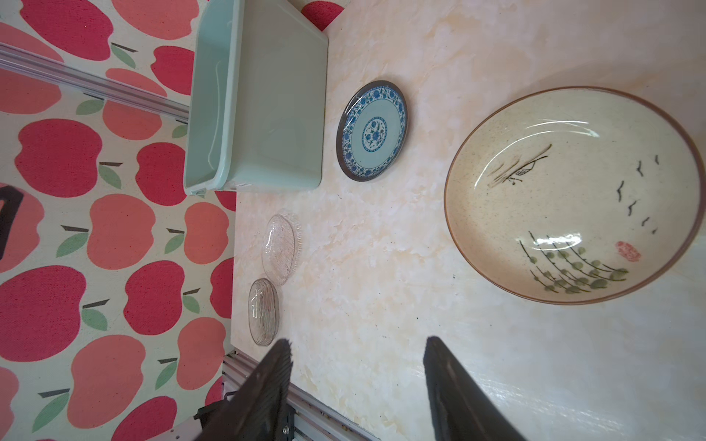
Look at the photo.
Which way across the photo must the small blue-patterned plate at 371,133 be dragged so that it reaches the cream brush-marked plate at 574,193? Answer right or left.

Right

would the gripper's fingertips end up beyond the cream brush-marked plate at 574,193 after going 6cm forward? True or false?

False

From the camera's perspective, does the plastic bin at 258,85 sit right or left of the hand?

Left

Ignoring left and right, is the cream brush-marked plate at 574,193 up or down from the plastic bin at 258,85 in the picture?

Down

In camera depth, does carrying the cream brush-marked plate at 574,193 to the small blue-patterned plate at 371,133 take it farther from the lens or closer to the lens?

Farther

